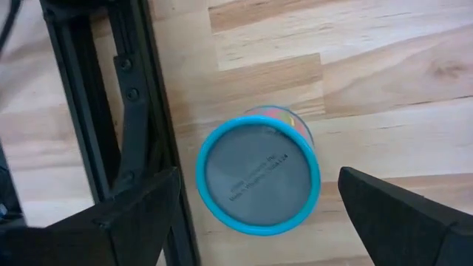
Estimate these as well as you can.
1. Width across the blue-rimmed can, please.
a. 6cm
b. 2cm
c. 1cm
d. 4cm
a. 6cm
2. Where along the depth axis is the blue-rimmed can, counting from the camera?
a. 12cm
b. 22cm
c. 74cm
d. 41cm
a. 12cm
